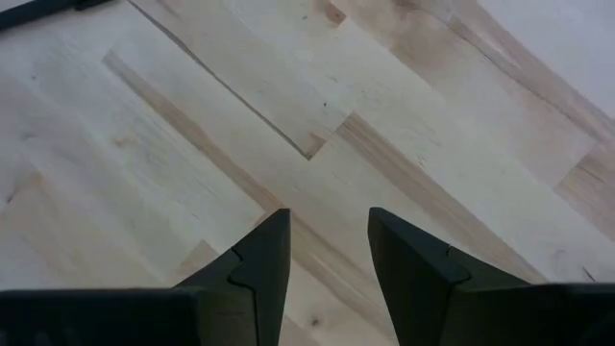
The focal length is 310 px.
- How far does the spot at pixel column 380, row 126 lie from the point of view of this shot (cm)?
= 20.0
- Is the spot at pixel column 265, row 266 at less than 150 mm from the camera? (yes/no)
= yes
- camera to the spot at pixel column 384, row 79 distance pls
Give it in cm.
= 19.9
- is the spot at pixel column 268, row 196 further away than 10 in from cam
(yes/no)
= no
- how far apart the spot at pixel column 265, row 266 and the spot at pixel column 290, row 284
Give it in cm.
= 14.9
